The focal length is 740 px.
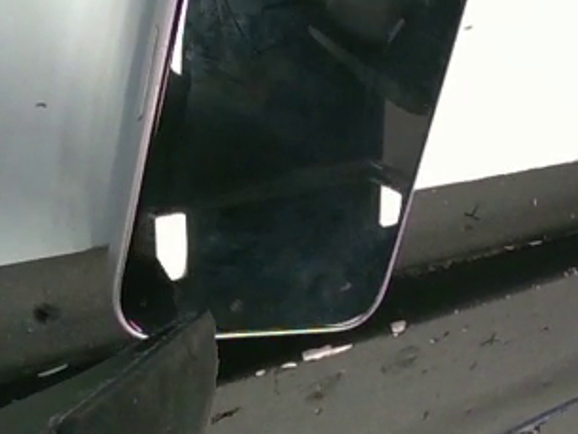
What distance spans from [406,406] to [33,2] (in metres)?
0.15

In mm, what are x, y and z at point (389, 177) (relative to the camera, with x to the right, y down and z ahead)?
(24, -10, 181)

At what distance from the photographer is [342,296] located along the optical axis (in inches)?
7.40

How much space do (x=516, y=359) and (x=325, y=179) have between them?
0.386 ft

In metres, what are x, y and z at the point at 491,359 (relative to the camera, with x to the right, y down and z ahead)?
(0.067, 0.047, 0.240)

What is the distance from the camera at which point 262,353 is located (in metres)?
0.19

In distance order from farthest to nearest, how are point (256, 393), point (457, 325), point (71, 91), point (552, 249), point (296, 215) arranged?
point (552, 249) > point (457, 325) > point (256, 393) > point (296, 215) > point (71, 91)

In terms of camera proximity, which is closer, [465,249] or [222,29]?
[222,29]

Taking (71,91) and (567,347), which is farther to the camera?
(567,347)

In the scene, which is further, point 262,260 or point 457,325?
point 457,325

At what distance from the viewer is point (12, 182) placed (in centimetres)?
14.7

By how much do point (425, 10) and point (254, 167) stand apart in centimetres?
5.3

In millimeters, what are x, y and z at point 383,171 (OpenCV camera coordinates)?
(23, -11, 179)

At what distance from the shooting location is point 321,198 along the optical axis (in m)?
0.17

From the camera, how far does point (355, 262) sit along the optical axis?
0.609ft

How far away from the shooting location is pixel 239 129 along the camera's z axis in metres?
0.16

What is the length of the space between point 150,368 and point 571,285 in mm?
175

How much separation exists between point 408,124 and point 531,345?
11.2 centimetres

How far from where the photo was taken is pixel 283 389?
0.20 meters

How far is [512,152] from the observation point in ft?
0.69

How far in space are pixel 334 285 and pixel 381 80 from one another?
0.05 meters

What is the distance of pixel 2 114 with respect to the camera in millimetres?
141

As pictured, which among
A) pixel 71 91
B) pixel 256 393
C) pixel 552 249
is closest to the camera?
pixel 71 91
